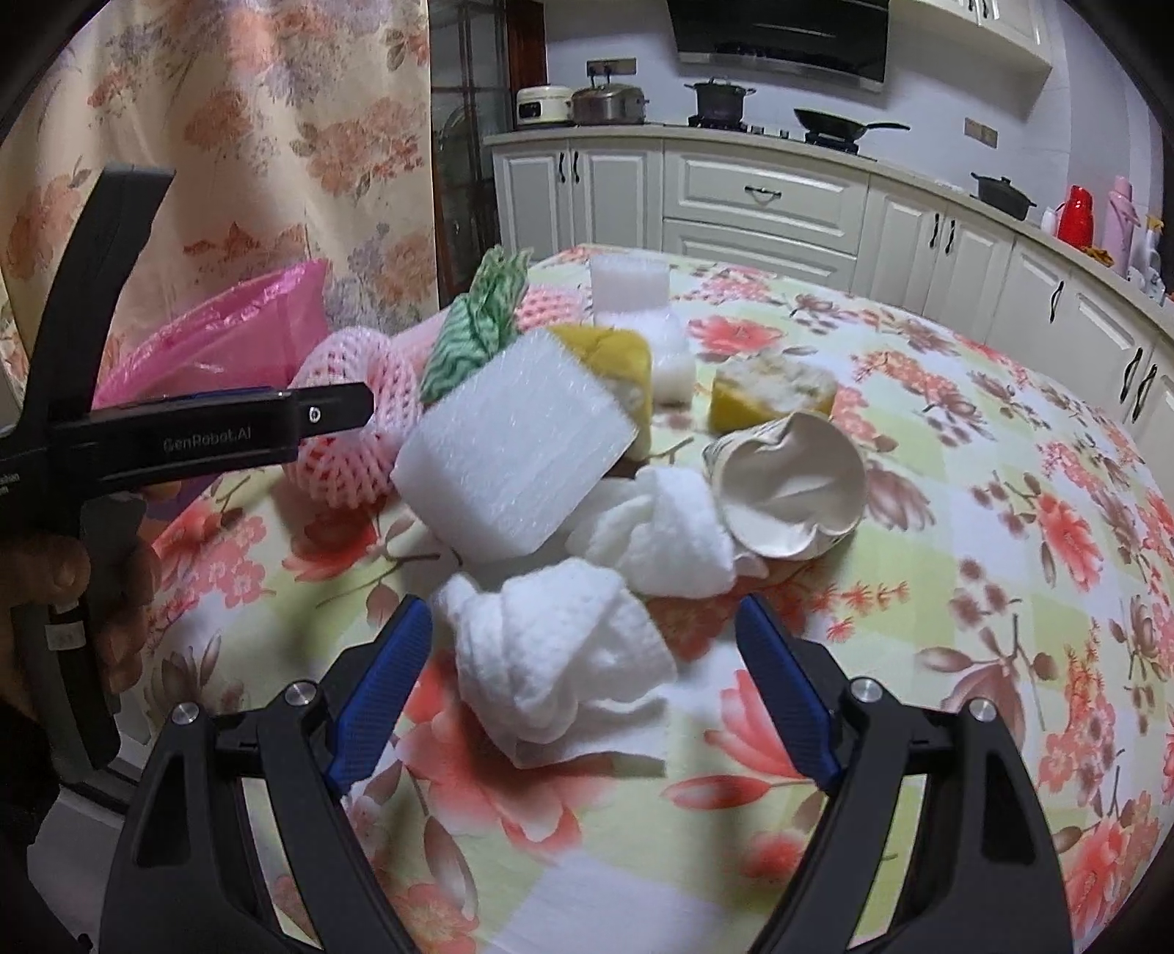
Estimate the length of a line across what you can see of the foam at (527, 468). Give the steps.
Actual span ~ 5.0 cm
Edges: (451, 392), (571, 512)
Apparent span = sqrt((571 - 451)**2 + (512 - 392)**2) = 170 px
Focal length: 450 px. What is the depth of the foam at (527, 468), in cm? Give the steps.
Distance from the camera = focal length * actual span / apparent span = 450 * 5.0 / 170 = 13.2 cm
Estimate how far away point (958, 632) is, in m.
0.13
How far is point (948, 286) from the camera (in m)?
1.08
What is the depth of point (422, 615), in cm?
10.8
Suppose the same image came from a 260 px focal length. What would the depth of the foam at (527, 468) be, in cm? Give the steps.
Distance from the camera = focal length * actual span / apparent span = 260 * 5.0 / 170 = 7.6 cm
